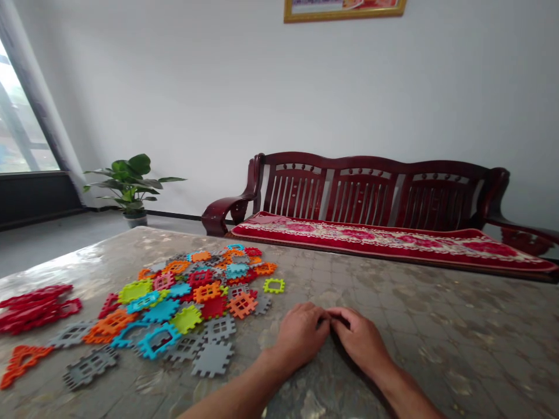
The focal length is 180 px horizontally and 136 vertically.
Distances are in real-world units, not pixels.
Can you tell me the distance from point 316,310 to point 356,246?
2.106 feet

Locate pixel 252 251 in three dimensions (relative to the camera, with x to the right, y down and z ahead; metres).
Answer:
(-0.091, 0.187, 0.630)

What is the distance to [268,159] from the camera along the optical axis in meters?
1.445

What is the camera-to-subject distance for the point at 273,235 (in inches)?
39.67

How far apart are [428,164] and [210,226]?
1.504 m

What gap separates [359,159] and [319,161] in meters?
0.282

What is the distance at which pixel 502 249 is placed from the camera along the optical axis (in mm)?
981

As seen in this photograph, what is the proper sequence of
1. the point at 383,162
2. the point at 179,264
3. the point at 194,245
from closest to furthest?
the point at 179,264 → the point at 194,245 → the point at 383,162

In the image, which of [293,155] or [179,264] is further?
[293,155]

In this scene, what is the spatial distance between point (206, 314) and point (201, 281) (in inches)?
4.02

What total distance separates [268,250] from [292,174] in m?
0.941

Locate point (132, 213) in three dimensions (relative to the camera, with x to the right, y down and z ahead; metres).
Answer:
(-1.368, 0.045, 1.798)

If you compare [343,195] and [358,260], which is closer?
[358,260]

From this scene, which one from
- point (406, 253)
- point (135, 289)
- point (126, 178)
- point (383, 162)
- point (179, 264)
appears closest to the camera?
point (135, 289)

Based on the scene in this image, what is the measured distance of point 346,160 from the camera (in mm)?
1298

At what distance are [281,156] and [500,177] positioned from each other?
143.9 cm

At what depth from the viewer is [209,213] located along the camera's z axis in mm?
1013

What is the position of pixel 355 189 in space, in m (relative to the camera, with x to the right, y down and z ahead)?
(0.570, -0.202, 1.330)

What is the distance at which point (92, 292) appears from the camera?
18.29 inches

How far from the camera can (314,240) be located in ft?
3.175

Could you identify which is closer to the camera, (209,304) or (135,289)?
(209,304)

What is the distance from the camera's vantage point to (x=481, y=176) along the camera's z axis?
3.758 ft

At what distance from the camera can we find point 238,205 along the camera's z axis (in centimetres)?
123.7
